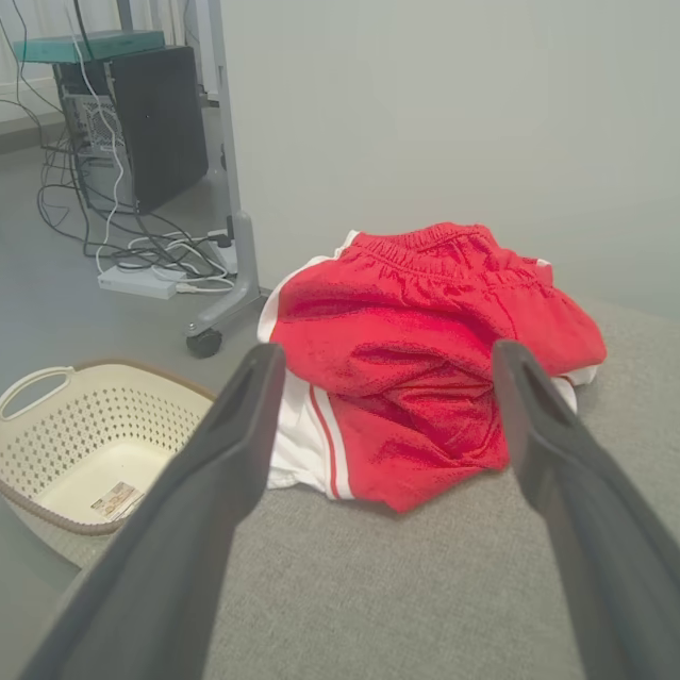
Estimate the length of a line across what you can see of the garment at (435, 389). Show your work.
True size ≈ 17.2 cm
Opposite edges: (424, 229), (442, 490)
Size in the image = √((442 − 424)² + (490 − 229)²) = 262 px
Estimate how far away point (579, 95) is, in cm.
68.3
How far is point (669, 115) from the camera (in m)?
0.647
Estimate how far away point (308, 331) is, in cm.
31.9
